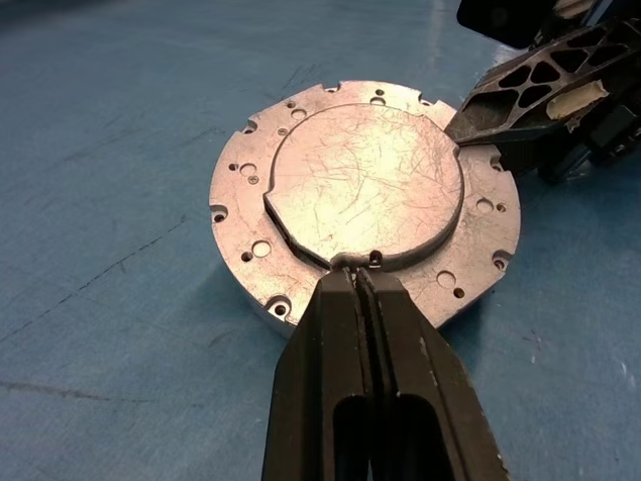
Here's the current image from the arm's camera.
Range to point <317, 159>?
=> Approx. 12.5 cm
Camera-to-point <326, 78> range?
=> Approx. 29.6 cm
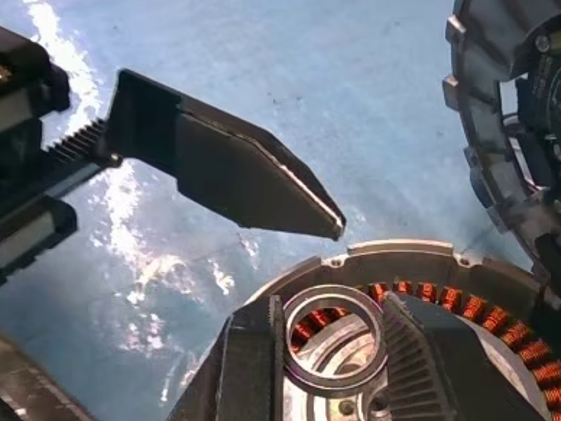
Range to point <190, 415>?
=> Approx. 6.9 cm
Camera-to-point <38, 245> range?
=> Approx. 14.8 cm
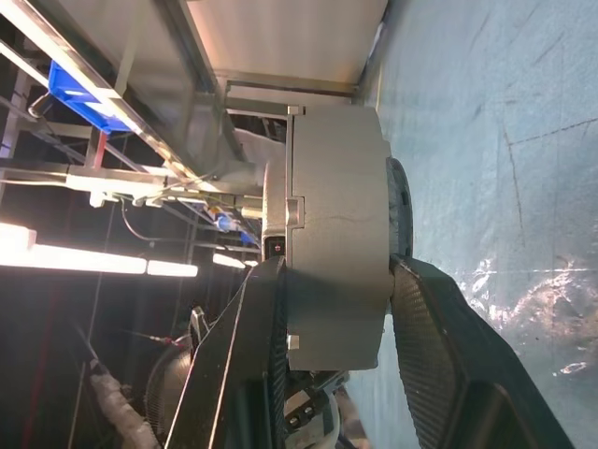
Range to point <207, 60>?
=> Approx. 84.3 cm
Camera-to-point <233, 325> range?
=> Approx. 7.1 cm
